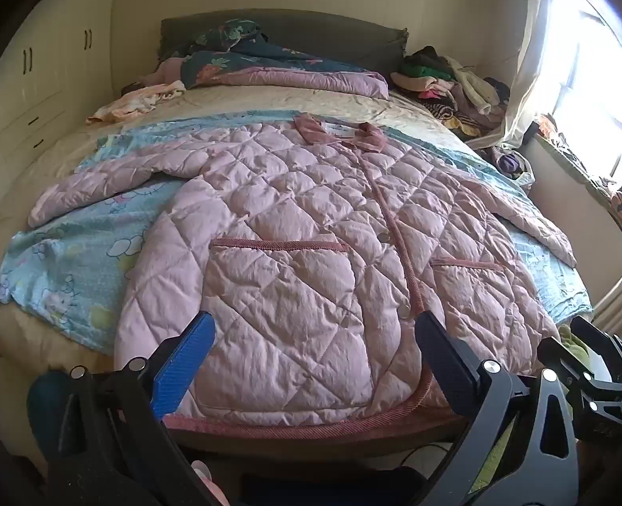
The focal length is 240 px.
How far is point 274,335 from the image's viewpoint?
0.19m

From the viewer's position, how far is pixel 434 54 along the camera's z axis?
134.6cm

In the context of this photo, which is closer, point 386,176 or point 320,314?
point 320,314

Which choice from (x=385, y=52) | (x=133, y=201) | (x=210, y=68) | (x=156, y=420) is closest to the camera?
(x=156, y=420)

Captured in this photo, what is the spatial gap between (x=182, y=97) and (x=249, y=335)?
1215mm

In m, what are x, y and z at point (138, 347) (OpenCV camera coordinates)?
(-0.145, 0.081, 0.156)

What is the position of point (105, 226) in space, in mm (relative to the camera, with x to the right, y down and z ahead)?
(-297, -36, 258)

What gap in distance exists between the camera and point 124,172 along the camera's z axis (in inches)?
12.29

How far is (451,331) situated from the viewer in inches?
8.26

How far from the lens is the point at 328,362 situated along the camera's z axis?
0.18 meters

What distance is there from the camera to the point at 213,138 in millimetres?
433

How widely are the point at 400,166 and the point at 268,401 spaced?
471mm

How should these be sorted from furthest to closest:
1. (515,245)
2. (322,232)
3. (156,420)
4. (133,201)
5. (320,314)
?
(515,245)
(133,201)
(322,232)
(320,314)
(156,420)

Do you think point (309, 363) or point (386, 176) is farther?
point (386, 176)

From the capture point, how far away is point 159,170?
331 mm

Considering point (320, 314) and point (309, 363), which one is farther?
point (320, 314)

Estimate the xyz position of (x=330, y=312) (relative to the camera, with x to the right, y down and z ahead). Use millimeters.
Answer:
(17, 52, 209)

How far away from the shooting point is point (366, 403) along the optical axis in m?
0.17

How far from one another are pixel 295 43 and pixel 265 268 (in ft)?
6.76

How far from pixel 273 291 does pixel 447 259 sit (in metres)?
0.21

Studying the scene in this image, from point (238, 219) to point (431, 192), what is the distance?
1.106 feet

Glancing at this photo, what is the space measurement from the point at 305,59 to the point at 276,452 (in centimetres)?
165.2

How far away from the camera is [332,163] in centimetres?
42.6
